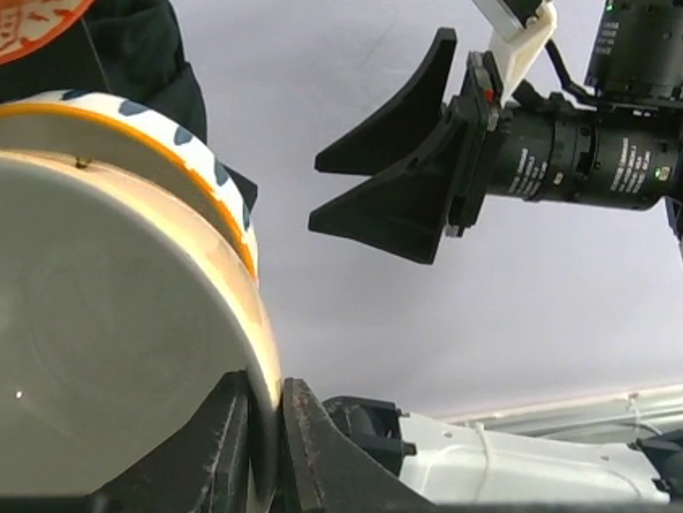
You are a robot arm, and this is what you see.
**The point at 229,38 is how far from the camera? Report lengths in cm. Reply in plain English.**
The estimated depth of the point at 229,38 from the camera is 60.1 cm.

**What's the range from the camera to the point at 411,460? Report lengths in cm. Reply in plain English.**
The z-distance from the camera to the point at 411,460 is 45.2 cm.

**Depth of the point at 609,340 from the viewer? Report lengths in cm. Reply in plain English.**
Along the camera's viewing axis, the point at 609,340 is 80.8 cm out.

